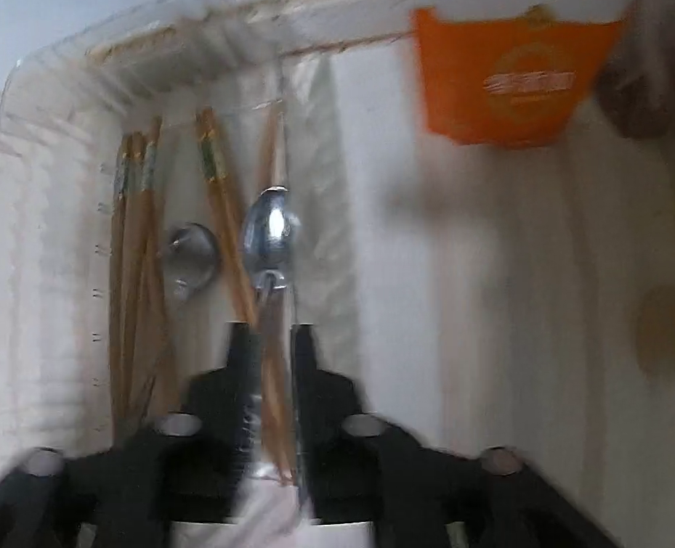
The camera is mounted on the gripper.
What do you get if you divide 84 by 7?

Twelve

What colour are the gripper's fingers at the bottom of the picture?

The gripper's fingers are black.

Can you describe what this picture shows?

A black gripper reaches over a pale plastic container holding chopsticks and shiny metal spoons, with an orange item with pale writing near the top right.

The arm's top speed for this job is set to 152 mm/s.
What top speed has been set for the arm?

The arm's top speed is set to 152 mm/s.

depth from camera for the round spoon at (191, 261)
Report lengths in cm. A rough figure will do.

about 26 centimeters

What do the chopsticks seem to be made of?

Wood or bamboo

